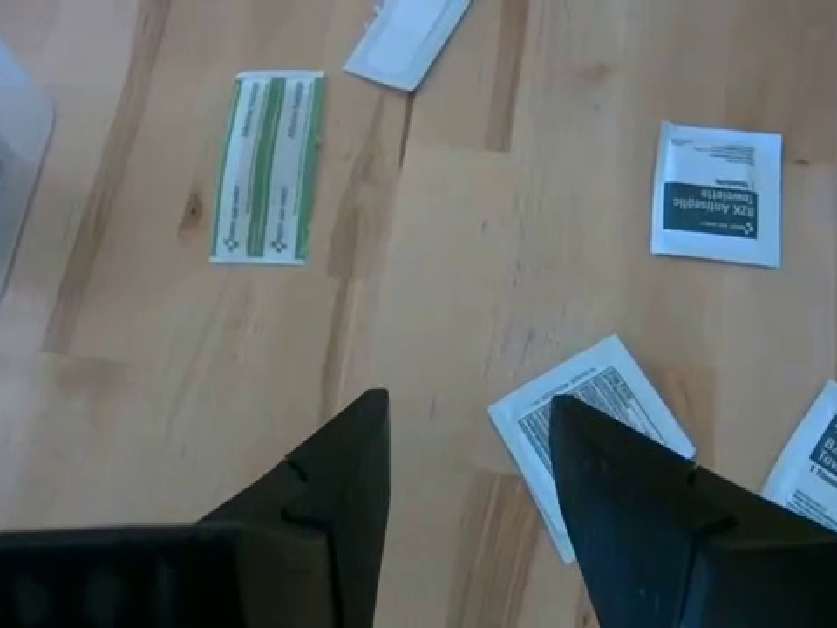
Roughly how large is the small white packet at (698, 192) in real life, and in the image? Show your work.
Physical size ≈ 4.9 cm
Edges: (655, 188), (780, 201)
Size in the image = sqrt((780 - 655)^2 + (201 - 188)^2) = 126 px
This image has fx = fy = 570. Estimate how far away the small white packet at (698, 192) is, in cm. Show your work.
Distance = focal length * physical size / size in the image = 570 * 4.9 / 126 = 22.2 cm
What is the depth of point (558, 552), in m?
0.197
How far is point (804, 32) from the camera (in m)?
0.242
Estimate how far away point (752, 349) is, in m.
0.210
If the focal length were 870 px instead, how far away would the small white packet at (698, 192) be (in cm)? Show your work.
Distance = focal length * physical size / size in the image = 870 * 4.9 / 126 = 33.8 cm
